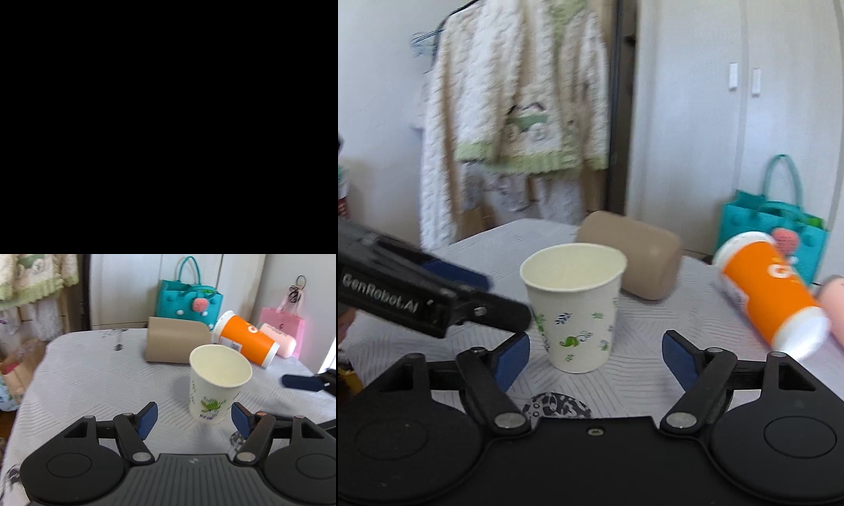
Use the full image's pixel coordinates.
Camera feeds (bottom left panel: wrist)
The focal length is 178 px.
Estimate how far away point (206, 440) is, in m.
0.191
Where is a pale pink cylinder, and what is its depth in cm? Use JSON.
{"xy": [281, 340], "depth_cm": 40.1}
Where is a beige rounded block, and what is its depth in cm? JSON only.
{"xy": [175, 342], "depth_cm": 27.1}
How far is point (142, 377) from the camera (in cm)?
26.4
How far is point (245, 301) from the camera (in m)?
1.125
